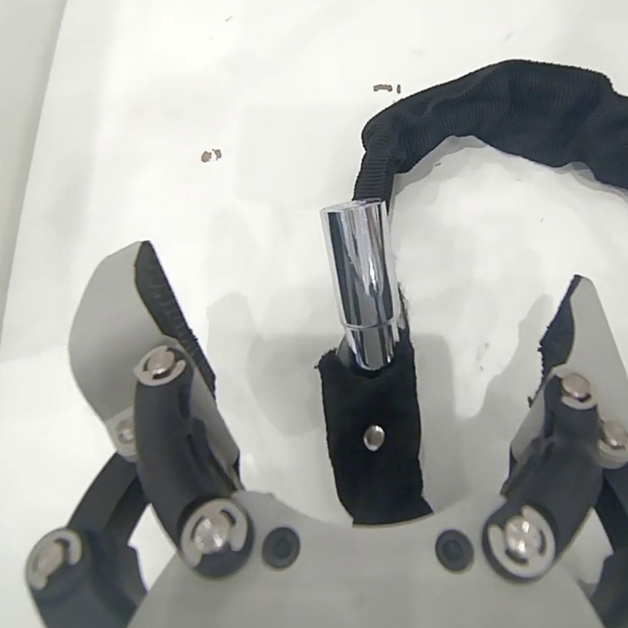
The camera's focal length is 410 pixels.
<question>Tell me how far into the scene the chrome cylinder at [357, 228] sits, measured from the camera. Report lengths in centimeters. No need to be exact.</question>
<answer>About 11 cm</answer>
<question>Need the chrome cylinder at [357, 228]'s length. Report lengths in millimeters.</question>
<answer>About 48 mm</answer>
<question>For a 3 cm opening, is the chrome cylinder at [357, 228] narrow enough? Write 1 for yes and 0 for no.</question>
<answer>1</answer>
